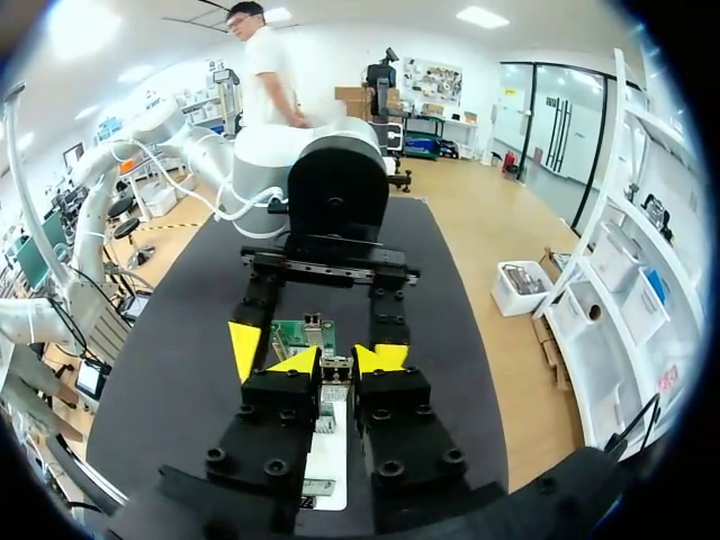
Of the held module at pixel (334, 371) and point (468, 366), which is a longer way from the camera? point (468, 366)
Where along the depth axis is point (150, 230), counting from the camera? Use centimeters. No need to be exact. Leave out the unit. 214
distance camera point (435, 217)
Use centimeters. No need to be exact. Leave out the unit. 203
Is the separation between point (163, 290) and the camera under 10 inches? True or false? false
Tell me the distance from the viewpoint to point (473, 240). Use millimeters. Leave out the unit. 1775
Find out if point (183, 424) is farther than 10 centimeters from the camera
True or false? true
